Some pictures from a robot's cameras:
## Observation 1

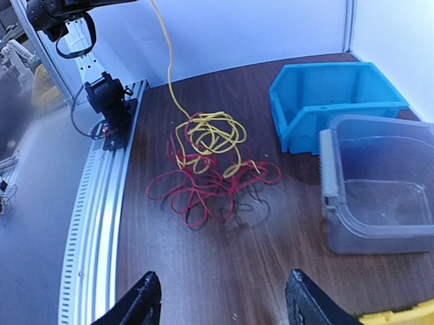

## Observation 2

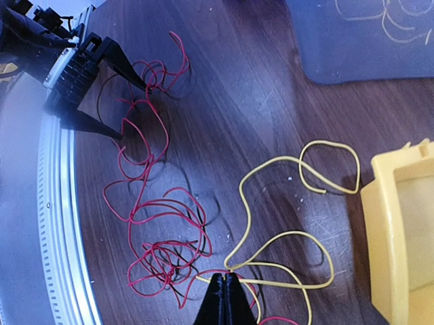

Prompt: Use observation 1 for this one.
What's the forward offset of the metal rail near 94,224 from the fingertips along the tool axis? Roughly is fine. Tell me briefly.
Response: I'd say 0.25 metres.

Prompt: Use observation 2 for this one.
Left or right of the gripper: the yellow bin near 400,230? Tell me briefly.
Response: For the yellow bin near 400,230, it's right.

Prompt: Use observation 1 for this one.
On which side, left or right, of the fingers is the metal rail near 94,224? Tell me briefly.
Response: Left, judging by the image.

